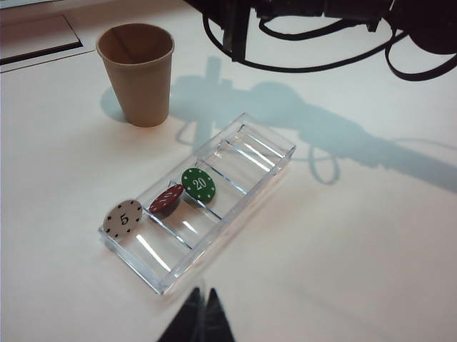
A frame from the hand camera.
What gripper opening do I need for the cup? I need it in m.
0.068 m
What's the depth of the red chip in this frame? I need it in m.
0.298 m
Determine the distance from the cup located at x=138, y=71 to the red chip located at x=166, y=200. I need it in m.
0.127 m
